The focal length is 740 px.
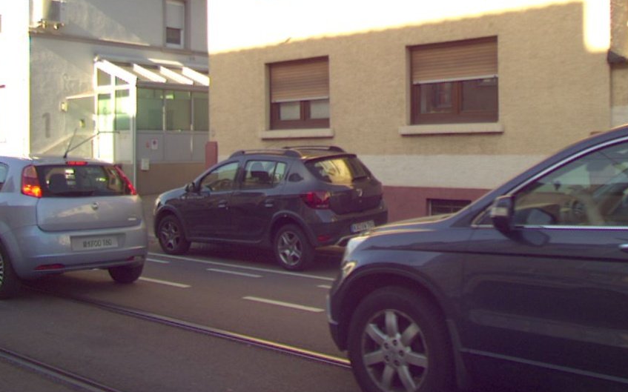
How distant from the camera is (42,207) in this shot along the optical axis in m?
7.50

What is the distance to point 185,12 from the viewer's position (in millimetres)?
26510

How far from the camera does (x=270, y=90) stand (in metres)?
15.4

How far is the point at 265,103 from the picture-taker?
15410mm

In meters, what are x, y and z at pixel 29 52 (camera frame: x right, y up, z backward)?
(-8.61, 4.25, -22.31)

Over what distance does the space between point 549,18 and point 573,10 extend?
39 centimetres

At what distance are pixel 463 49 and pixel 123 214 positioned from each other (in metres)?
6.73

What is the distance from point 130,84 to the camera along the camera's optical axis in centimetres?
2246

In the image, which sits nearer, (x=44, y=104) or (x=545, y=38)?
(x=545, y=38)

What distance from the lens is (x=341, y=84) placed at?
548 inches

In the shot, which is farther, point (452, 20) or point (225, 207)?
point (452, 20)

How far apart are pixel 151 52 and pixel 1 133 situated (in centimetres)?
548

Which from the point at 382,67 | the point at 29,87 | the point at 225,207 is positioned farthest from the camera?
the point at 29,87

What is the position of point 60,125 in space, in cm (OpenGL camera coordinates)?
(-791, 215, -2313)

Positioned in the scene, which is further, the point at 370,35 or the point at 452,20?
the point at 370,35

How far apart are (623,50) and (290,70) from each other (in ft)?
21.6

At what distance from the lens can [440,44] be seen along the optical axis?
12582 millimetres

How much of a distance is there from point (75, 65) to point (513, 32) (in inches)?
632

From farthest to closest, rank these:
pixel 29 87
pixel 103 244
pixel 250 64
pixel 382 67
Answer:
pixel 29 87 > pixel 250 64 > pixel 382 67 > pixel 103 244

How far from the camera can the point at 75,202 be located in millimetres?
7713

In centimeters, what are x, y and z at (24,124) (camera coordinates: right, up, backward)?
(-873, 209, -2244)

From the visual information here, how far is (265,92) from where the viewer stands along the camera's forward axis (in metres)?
15.4

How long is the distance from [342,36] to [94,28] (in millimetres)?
12817
